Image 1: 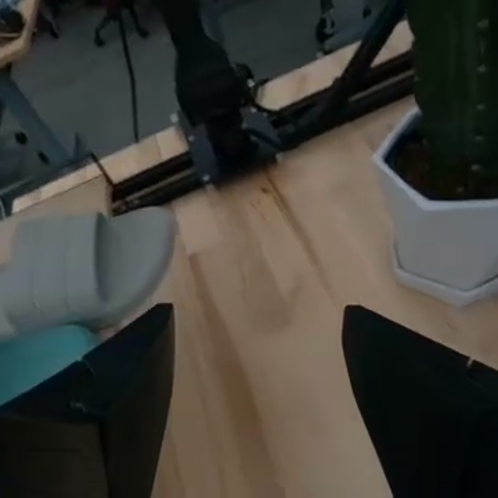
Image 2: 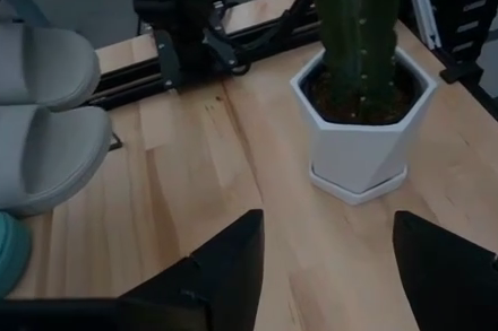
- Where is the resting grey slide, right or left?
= left
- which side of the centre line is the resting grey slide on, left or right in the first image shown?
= left
